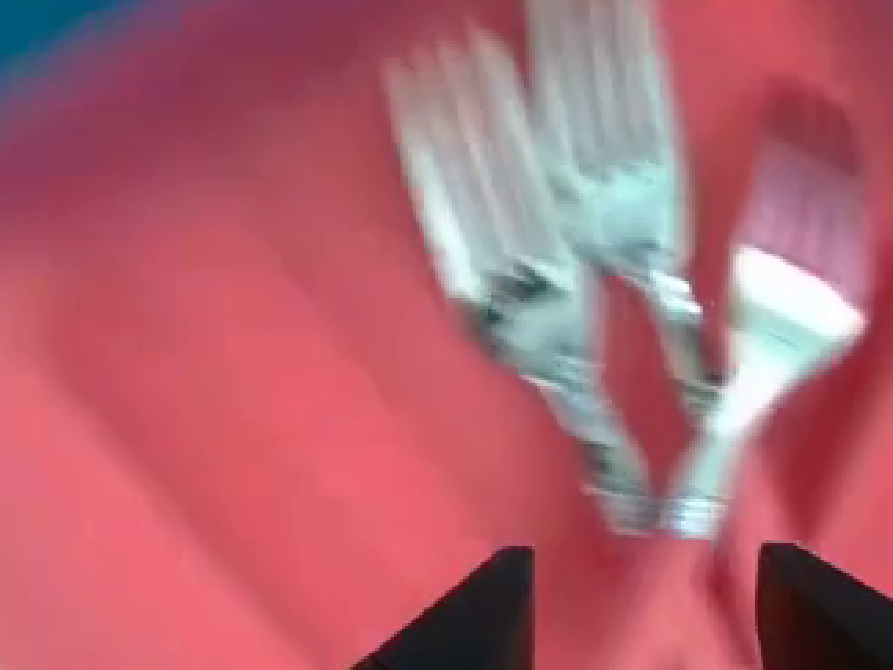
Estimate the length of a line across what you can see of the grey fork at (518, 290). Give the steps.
Real size ≈ 9.6 cm
Edge pixels: (432, 48), (591, 492)
Apparent size = √((591 − 432)² + (492 − 48)²) = 472 px
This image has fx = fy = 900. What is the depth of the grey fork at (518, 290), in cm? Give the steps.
Distance from the camera = focal length × real size / apparent size = 900 × 9.6 / 472 = 18.3 cm
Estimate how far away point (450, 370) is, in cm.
18.5
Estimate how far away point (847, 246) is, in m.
0.19
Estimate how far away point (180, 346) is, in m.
0.17
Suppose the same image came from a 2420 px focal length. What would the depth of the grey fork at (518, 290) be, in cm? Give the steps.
Distance from the camera = focal length × real size / apparent size = 2420 × 9.6 / 472 = 49.2 cm
